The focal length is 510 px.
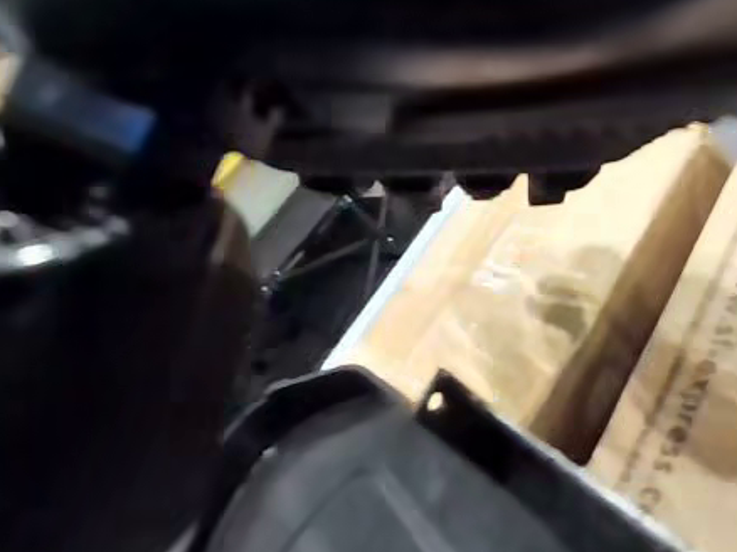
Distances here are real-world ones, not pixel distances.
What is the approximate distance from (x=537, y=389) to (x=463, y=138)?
0.137 meters

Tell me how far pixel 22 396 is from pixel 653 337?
0.555 feet

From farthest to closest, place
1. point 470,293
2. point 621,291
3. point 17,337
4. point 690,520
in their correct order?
point 470,293
point 621,291
point 690,520
point 17,337

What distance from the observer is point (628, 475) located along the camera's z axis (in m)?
0.146

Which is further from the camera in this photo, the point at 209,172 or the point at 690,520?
the point at 690,520

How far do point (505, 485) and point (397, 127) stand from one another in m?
0.081

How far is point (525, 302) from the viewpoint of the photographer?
0.699 ft

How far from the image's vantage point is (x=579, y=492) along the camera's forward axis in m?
0.093

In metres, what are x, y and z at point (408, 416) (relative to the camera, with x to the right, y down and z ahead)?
(0.010, 0.036, 0.129)

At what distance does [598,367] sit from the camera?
0.174m

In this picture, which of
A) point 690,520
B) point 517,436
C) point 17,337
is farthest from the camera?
point 690,520

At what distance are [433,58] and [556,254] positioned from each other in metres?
0.181

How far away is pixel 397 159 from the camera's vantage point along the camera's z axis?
0.218 feet

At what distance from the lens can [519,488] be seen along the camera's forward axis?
0.339ft

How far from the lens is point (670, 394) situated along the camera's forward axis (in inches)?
5.89

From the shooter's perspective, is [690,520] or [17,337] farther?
[690,520]

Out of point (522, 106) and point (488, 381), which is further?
point (488, 381)

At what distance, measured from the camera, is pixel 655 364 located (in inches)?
6.22

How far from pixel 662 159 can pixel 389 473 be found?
0.534ft

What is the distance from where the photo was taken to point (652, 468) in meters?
0.143

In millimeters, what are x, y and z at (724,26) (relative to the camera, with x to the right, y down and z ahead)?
(35, -25, 48)

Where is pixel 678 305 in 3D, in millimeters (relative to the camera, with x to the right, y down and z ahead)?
(103, 10, 162)
